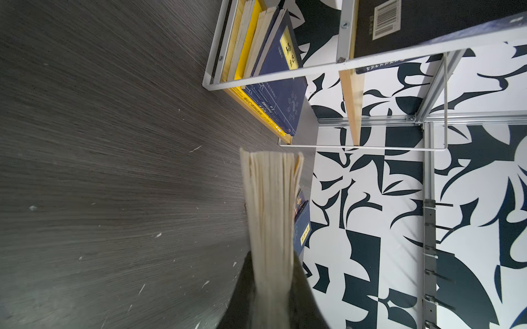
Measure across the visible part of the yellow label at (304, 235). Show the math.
Physical size ≈ 8.7 cm
Edge pixels: (300, 243), (310, 224)
Apparent size = √((310 - 300)² + (243 - 224)²) = 21 px
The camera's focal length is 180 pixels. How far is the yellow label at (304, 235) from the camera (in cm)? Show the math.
Depth = focal length · physical size / apparent size = 180 · 8.7 / 21 = 74.6 cm
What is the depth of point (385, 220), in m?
0.758
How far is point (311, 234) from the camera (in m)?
0.875
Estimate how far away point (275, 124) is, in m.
0.398
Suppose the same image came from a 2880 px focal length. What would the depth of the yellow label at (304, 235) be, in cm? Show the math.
Depth = focal length · physical size / apparent size = 2880 · 8.7 / 21 = 1193.1 cm
